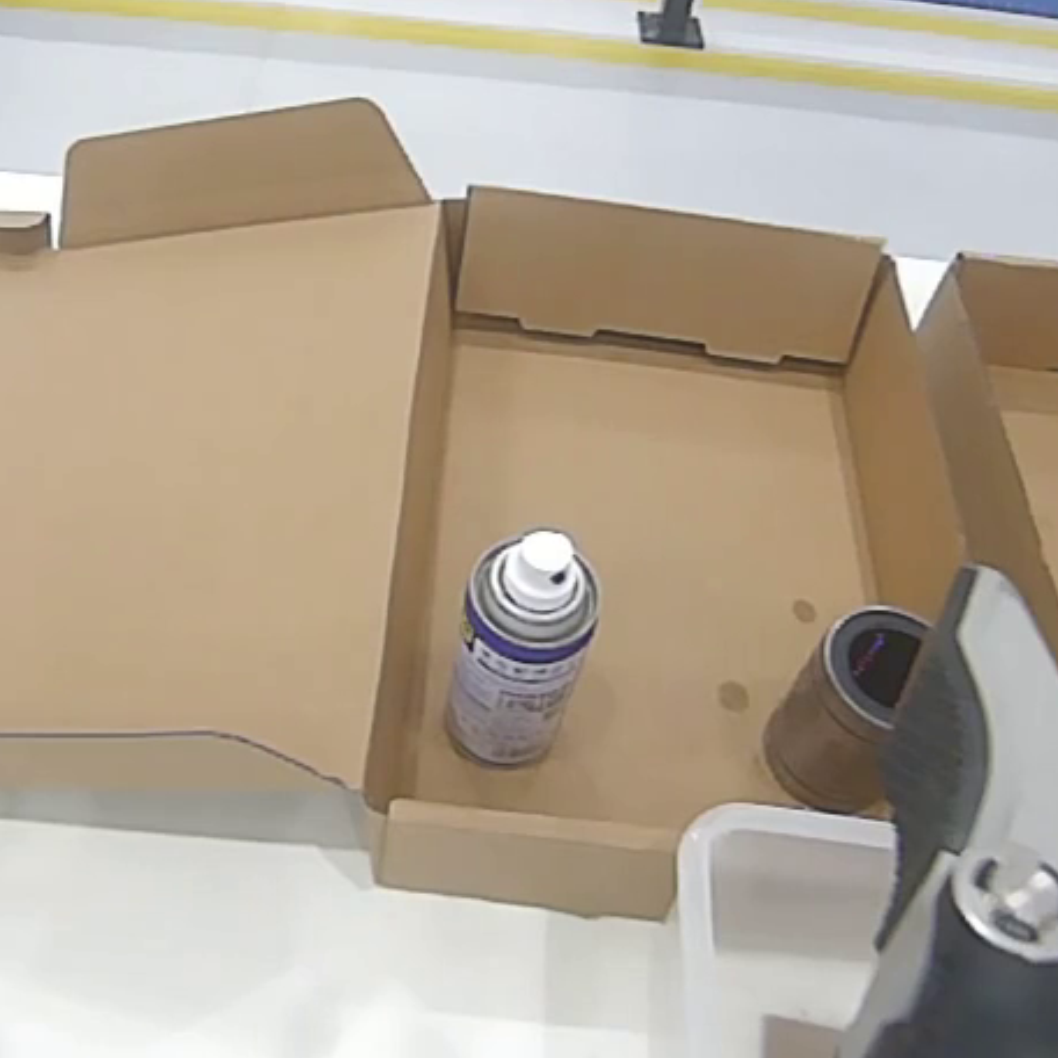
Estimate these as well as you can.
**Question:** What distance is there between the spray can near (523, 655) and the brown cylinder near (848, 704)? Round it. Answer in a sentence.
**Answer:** The spray can near (523, 655) and the brown cylinder near (848, 704) sit about 11 centimetres from each other.

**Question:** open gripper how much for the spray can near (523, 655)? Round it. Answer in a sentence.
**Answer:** Edge to edge, the spray can near (523, 655) spans 4 centimetres.

